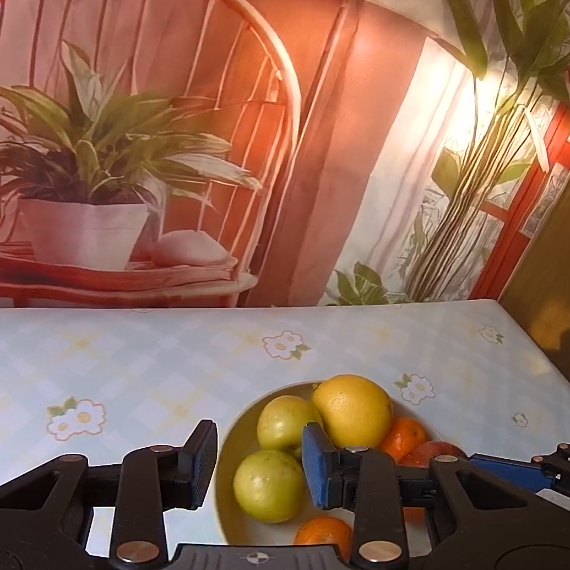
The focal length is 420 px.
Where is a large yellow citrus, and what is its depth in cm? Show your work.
Pixel: (353, 406)
Endpoints: (318, 411), (392, 411)
Apparent size = 392 − 318 = 74 px
True size ≈ 5.3 cm
Distance = focal length × true size ÷ apparent size = 420 × 5.3 ÷ 74 = 30.1 cm
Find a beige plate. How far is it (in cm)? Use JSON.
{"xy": [240, 530], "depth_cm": 23.0}
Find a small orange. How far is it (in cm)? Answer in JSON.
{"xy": [320, 530], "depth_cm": 21.9}
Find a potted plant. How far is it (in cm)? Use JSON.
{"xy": [93, 165], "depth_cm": 35.4}
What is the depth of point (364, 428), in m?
0.28
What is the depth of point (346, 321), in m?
0.44
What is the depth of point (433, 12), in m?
0.31
